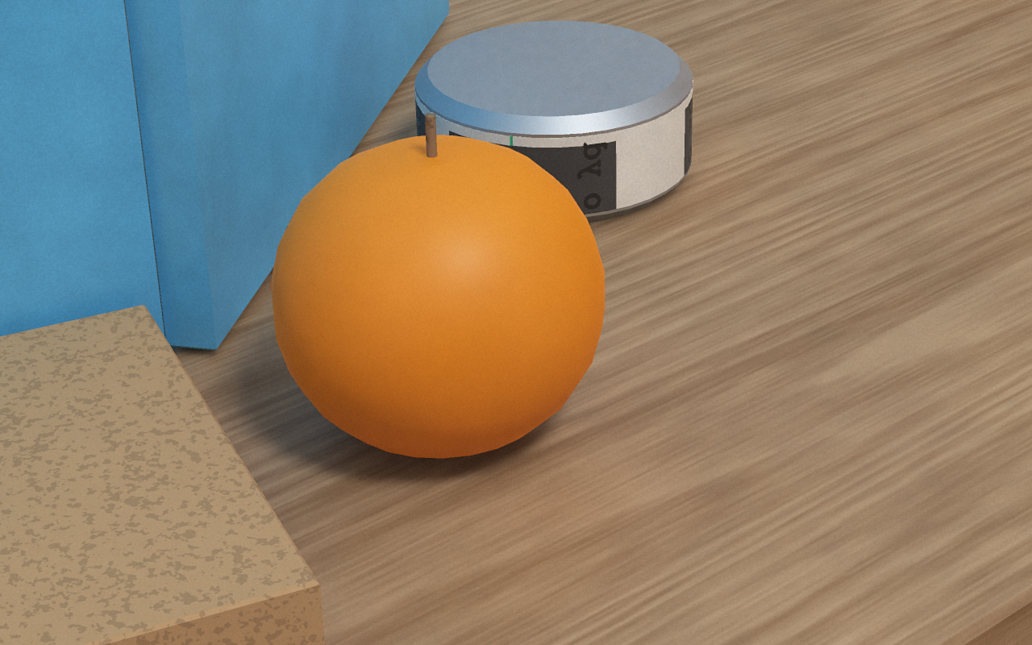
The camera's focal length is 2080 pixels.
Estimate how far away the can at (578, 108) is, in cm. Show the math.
Actual span ≈ 8.6 cm
Endpoints: (449, 43), (690, 164)
Span in the image = √((690 − 449)² + (164 − 43)²) = 270 px
Depth = focal length × actual span ÷ span in the image = 2080 × 8.6 ÷ 270 = 66.3 cm
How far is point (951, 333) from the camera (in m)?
0.55
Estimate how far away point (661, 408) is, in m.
0.53
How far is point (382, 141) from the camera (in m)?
0.67
